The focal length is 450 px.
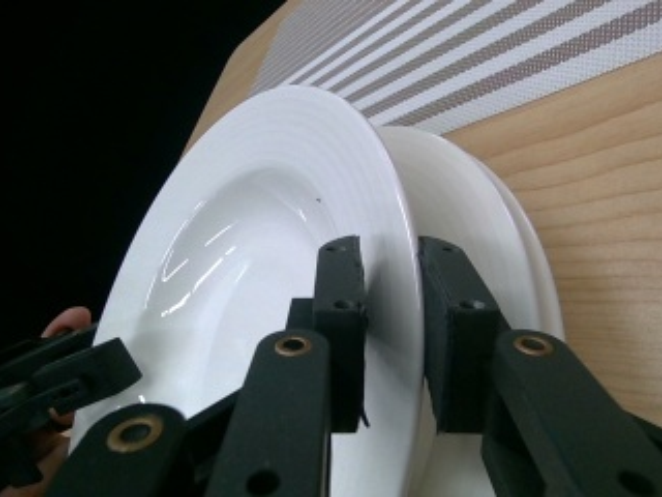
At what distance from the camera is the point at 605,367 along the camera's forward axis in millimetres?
118

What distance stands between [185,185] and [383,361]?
0.538 feet

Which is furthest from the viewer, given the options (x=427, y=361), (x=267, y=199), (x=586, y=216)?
(x=267, y=199)

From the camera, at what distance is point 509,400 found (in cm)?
6.1

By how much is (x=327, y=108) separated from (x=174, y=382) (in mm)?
158

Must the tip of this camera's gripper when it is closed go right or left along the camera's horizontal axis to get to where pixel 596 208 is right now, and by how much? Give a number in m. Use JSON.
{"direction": "right", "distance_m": 0.071}

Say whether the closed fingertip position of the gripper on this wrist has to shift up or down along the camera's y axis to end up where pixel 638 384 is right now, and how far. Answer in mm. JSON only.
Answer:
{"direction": "down", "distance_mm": 28}

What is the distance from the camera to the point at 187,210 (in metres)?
0.222

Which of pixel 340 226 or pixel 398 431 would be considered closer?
pixel 398 431

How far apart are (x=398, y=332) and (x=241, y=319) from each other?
13.5 centimetres

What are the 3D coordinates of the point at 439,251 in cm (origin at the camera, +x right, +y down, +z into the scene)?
(2.2, 0.1, 8.9)

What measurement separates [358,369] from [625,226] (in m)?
0.103

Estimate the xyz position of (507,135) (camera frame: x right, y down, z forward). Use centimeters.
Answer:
(7.3, -4.7, 18.3)

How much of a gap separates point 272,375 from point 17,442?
0.225 m

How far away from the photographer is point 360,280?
8.3cm

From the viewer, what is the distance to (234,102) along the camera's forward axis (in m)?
0.549

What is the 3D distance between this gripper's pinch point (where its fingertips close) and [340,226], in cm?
2.4

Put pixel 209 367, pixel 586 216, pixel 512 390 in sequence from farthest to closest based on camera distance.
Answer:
pixel 209 367 > pixel 586 216 > pixel 512 390

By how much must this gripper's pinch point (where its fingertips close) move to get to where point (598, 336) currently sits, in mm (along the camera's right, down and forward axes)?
(61, 18, 11)

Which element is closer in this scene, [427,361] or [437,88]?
[427,361]

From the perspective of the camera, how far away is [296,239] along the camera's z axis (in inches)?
7.45

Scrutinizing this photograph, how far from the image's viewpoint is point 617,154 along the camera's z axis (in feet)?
0.465

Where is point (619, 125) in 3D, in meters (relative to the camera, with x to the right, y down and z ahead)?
(0.097, -0.041, 0.146)

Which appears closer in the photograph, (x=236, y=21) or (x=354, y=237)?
(x=354, y=237)

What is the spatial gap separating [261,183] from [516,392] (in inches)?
5.95

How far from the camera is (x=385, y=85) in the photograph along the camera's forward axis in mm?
280

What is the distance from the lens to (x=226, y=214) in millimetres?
213
